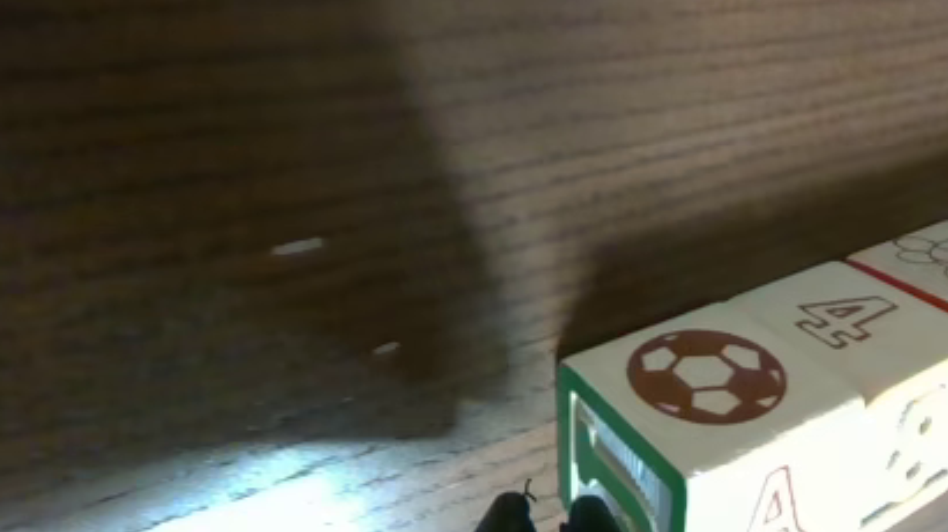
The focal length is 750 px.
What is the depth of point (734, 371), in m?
0.104
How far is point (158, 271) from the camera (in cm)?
7.6
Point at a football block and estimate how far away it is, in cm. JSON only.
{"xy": [778, 419], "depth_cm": 9.5}
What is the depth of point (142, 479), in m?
0.083
